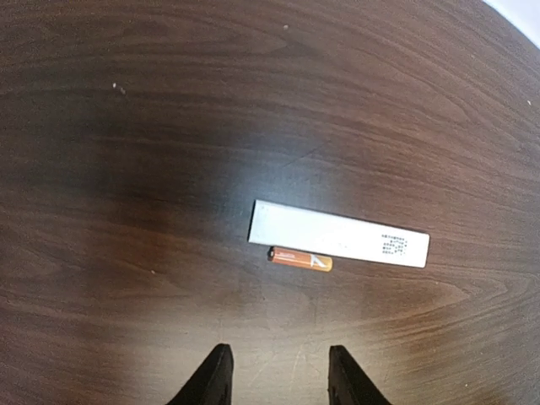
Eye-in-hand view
Input: Ignoring left-right and up-down, how far ahead of the fingers along the gripper's axis is the tiny orange battery located at x=278, y=255? Report lengths in metres.
Output: 0.099 metres
Input: Report the depth value at the white strip located at x=278, y=225. Report lengths in metres.
Output: 0.196 metres
